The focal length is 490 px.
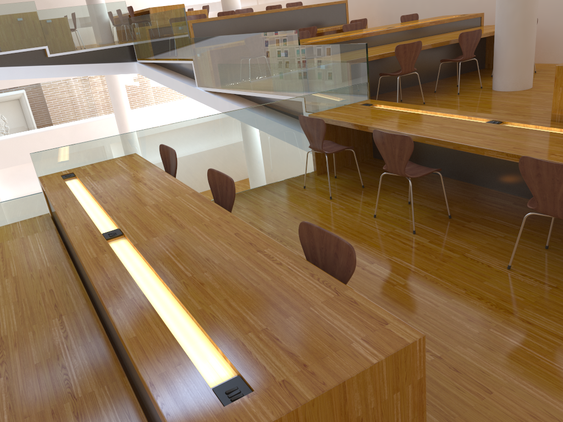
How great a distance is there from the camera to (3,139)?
1312cm

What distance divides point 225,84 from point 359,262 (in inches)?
193

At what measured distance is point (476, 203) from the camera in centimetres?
374

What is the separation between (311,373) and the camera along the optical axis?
1.36 metres

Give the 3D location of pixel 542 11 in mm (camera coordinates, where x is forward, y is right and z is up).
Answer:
(6854, 3668, 2810)

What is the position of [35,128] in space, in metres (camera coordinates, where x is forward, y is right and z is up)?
(13.47, -6.80, 2.27)

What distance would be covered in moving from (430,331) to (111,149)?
2.87 metres

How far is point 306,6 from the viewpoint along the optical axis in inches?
342

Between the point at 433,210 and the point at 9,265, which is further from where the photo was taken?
the point at 433,210

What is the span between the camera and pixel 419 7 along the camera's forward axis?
341 inches

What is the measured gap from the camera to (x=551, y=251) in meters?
2.97

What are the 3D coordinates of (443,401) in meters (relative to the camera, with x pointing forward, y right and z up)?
(1.99, 0.66, -0.78)

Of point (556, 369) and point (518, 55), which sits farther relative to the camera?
point (518, 55)

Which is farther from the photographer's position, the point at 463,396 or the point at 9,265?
the point at 9,265

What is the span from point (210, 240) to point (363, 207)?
1961mm

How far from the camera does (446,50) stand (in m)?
6.80

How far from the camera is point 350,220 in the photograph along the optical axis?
12.3ft

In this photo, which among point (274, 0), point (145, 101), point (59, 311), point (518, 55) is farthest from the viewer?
point (145, 101)

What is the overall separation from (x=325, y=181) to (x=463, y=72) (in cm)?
373

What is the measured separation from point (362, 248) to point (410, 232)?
403mm

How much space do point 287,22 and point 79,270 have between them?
22.8 feet

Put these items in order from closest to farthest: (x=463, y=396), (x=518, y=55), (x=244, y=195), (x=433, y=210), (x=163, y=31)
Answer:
(x=463, y=396)
(x=433, y=210)
(x=244, y=195)
(x=518, y=55)
(x=163, y=31)

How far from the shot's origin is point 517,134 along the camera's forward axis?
3220mm
